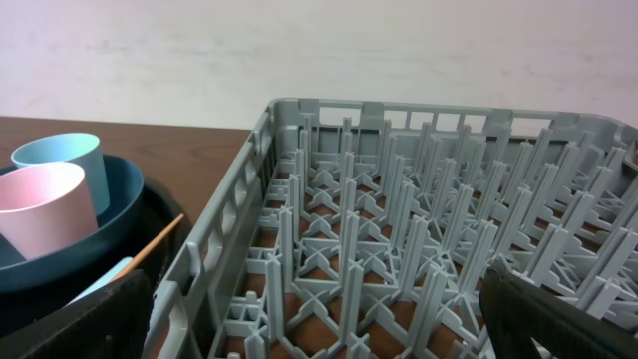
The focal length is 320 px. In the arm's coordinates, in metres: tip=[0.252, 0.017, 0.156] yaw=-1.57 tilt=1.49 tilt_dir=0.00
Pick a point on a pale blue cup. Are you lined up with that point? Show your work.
Pale blue cup: at (67, 148)
Going straight down, the gripper lands: below the image
Gap right in the image ≈ -0.279 m
Gap up in the image ≈ 0.262 m
Image right, in the arm's axes = (cos(yaw), sin(yaw)) = (cos(-1.57), sin(-1.57)) = (0.001, -1.000)
Image up, in the arm's axes = (-sin(yaw), cos(yaw)) = (1.000, 0.001)
Move = gap right · image right + gap up · image up = -0.279 · (0.001, -1.000) + 0.262 · (1.000, 0.001) = (0.262, 0.279) m
New position = tip + move = (0.252, 0.017) + (0.262, 0.279) = (0.514, 0.296) m
Distance to move = √(0.262² + 0.279²) = 0.383 m
Lined up (within 0.02 m)? 0.383 ≥ 0.02, so no
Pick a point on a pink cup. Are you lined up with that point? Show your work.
Pink cup: at (47, 212)
Going straight down, the gripper lands: below the image
Gap right in the image ≈ -0.213 m
Gap up in the image ≈ 0.141 m
Image right, in the arm's axes = (cos(yaw), sin(yaw)) = (cos(-1.57), sin(-1.57)) = (0.001, -1.000)
Image up, in the arm's axes = (-sin(yaw), cos(yaw)) = (1.000, 0.001)
Move = gap right · image right + gap up · image up = -0.213 · (0.001, -1.000) + 0.141 · (1.000, 0.001) = (0.141, 0.213) m
New position = tip + move = (0.252, 0.017) + (0.141, 0.213) = (0.393, 0.230) m
Distance to move = √(0.141² + 0.213²) = 0.255 m
Lined up (within 0.02 m)? 0.255 ≥ 0.02, so no
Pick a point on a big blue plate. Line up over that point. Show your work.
Big blue plate: at (25, 274)
Going straight down, the gripper lands: below the image
Gap right in the image ≈ -0.234 m
Gap up in the image ≈ 0.120 m
Image right, in the arm's axes = (cos(yaw), sin(yaw)) = (cos(-1.57), sin(-1.57)) = (0.001, -1.000)
Image up, in the arm's axes = (-sin(yaw), cos(yaw)) = (1.000, 0.001)
Move = gap right · image right + gap up · image up = -0.234 · (0.001, -1.000) + 0.120 · (1.000, 0.001) = (0.120, 0.234) m
New position = tip + move = (0.252, 0.017) + (0.120, 0.234) = (0.372, 0.251) m
Distance to move = √(0.120² + 0.234²) = 0.263 m
Lined up before the move (within 0.02 m)? 0.263 ≥ 0.02, so no
